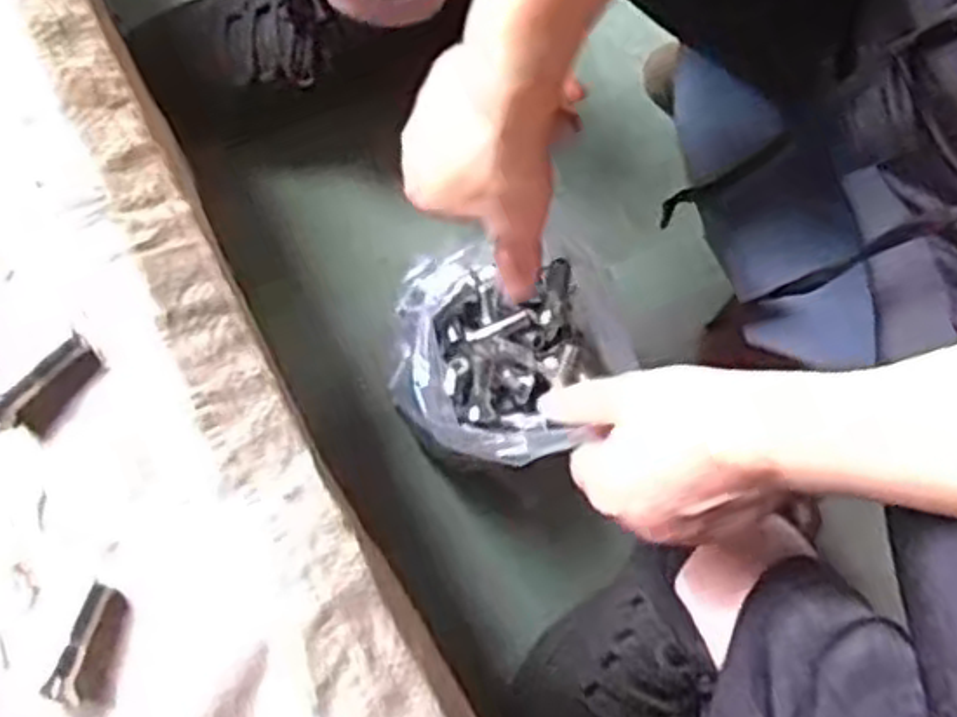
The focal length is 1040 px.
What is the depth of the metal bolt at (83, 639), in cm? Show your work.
Opposite edges: (120, 591), (64, 708)
Physical span ≈ 4.0 cm
Span in the image = √((120 − 64)² + (708 − 591)²) = 130 px
Depth = focal length × physical span / span in the image = 1040 × 4.0 / 130 = 32.0 cm
